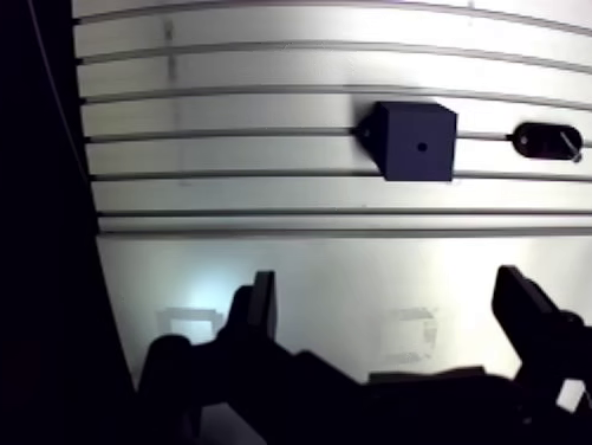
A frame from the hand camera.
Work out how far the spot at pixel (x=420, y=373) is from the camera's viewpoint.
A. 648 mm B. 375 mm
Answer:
A
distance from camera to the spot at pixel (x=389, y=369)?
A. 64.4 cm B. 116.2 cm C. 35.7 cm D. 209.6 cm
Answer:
A
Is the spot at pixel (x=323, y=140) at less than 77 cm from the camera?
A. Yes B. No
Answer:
A
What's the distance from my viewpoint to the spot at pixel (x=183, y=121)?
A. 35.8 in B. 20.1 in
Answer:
B
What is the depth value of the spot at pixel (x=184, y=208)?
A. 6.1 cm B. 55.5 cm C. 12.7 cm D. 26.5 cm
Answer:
B
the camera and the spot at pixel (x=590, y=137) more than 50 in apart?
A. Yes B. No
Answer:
B
